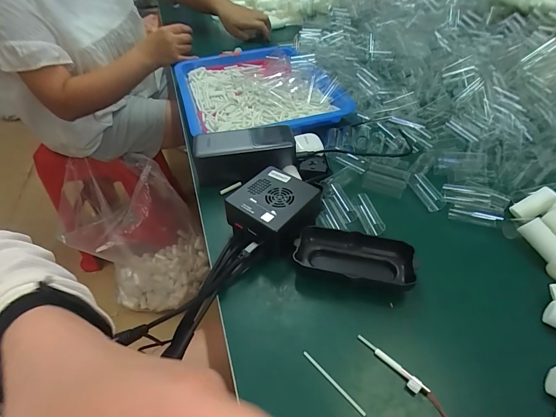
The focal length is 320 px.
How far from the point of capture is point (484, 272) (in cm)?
31.6

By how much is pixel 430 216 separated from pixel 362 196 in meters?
0.081

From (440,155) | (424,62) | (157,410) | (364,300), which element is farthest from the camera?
(424,62)

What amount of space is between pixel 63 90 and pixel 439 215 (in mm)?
762

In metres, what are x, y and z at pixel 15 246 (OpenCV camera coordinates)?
(-0.203, 0.029, 0.240)

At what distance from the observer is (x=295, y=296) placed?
0.301m

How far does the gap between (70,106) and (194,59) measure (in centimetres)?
30.0

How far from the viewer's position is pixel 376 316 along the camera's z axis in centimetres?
28.4

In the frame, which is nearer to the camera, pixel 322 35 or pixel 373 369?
pixel 373 369

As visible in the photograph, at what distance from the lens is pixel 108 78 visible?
74.0 cm

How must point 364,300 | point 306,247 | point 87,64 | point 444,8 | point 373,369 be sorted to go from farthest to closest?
point 444,8 > point 87,64 > point 306,247 > point 364,300 > point 373,369

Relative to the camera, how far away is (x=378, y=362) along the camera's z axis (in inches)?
10.04

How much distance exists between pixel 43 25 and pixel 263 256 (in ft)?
2.277

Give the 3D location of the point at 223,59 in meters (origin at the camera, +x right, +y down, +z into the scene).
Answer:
(-0.126, -0.343, 0.722)

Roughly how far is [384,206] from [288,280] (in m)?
0.159

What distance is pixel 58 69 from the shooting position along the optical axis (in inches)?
25.91

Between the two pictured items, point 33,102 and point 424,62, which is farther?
point 33,102

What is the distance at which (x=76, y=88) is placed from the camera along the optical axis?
0.699 meters

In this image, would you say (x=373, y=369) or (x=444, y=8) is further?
(x=444, y=8)

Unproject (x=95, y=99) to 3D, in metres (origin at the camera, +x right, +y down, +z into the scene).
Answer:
(-0.428, -0.255, 0.733)

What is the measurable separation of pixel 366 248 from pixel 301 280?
0.243 ft

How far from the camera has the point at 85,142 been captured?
801 mm

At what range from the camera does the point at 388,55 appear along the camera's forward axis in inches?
25.70
